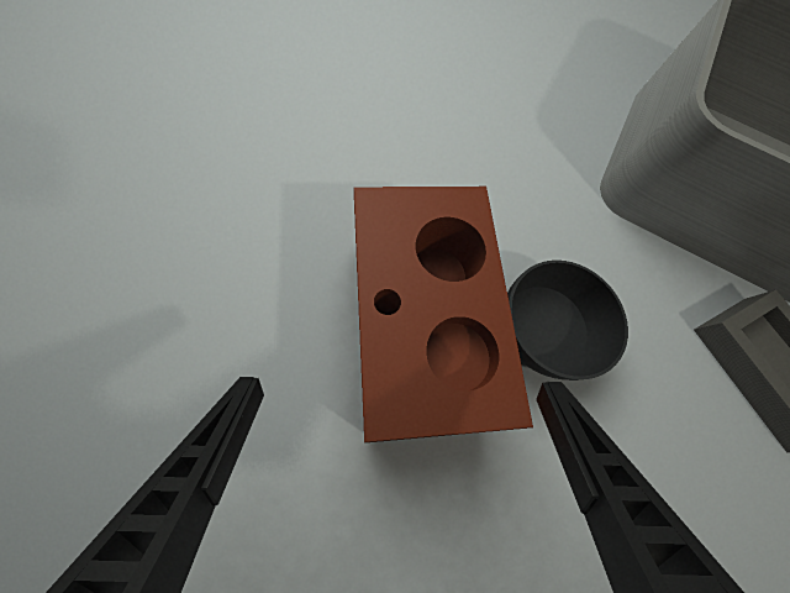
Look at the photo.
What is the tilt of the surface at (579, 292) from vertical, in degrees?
19°
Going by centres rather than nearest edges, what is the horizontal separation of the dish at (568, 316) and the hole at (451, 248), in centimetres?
7.8 centimeters
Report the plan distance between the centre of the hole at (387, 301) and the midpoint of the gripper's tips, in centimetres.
3.8 centimeters
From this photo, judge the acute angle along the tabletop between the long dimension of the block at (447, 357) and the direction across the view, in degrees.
86°
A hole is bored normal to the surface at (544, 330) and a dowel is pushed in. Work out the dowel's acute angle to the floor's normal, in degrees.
0°
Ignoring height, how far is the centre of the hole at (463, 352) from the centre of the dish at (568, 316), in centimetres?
7.7 centimeters
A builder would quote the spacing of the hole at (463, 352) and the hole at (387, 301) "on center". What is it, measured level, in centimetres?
4.0 centimeters
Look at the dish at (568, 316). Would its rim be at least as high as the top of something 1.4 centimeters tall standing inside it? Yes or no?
yes
